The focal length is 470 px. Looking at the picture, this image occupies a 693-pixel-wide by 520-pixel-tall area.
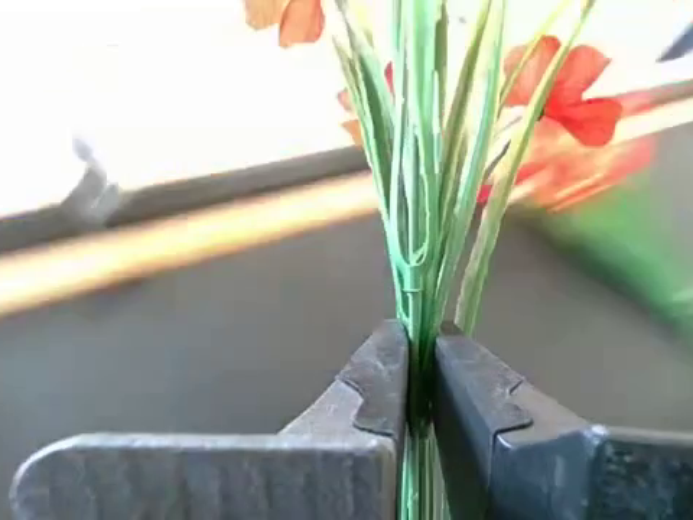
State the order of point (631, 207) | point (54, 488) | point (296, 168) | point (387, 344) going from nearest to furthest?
1. point (54, 488)
2. point (387, 344)
3. point (296, 168)
4. point (631, 207)

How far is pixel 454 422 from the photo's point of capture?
0.07 meters

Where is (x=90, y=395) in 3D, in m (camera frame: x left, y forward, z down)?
(0.124, 0.232, 0.065)

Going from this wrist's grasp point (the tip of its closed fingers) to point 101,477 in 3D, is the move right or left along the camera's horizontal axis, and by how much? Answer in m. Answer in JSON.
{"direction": "left", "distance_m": 0.035}

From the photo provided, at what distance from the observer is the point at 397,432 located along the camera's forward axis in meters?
0.06

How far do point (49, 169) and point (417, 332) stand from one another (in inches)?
10.90

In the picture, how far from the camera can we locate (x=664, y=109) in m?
0.47

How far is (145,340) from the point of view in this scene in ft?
0.82

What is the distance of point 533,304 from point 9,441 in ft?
0.97

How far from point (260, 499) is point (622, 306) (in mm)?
355

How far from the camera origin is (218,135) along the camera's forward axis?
1.081 ft

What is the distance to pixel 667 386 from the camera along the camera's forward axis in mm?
296

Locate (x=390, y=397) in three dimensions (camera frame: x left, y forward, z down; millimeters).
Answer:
(-6, 68, 20)

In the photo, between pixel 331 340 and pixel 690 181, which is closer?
pixel 331 340

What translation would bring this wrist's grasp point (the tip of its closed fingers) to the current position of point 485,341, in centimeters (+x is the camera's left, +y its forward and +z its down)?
(-7.0, 17.8, 3.1)

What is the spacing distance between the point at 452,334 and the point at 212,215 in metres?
0.23

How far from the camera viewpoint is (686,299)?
1.115 feet

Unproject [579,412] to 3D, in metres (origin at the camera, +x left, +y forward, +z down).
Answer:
(-0.142, 0.274, 0.093)

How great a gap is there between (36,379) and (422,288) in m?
0.22

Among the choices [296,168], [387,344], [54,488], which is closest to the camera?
[54,488]

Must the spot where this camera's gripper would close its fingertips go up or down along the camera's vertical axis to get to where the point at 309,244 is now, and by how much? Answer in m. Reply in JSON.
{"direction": "up", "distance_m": 0.030}

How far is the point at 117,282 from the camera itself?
262 millimetres

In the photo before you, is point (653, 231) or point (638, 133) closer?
point (653, 231)

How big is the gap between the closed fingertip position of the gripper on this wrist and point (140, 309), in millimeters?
197

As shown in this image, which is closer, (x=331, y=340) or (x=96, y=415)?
(x=96, y=415)

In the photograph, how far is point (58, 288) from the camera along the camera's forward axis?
25.2 cm

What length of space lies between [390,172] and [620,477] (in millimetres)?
78
